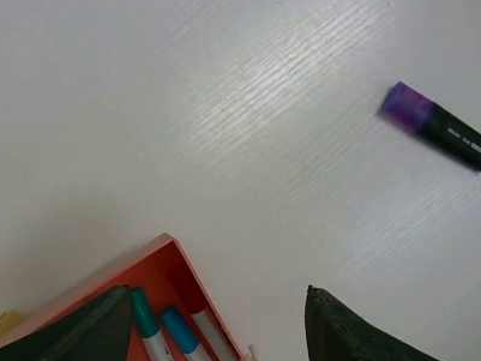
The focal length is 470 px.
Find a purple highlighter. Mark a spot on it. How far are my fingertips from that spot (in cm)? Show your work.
Where the fingertips would meet: at (214, 297), depth ≈ 14.9 cm
Purple highlighter: at (419, 115), depth ≈ 35.6 cm
Forward = object depth - fingertip depth = 35.6 - 14.9 = 20.7 cm
Right of the fingertips ≈ 14.6 cm
Down from the fingertips ≈ -11.3 cm
Total distance = √(forward² + right² + down²) = √(20.7² + 14.6² + (-11.3)²) = 27.7 cm
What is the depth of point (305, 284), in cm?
37.8
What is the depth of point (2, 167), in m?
0.331
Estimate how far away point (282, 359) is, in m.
0.385
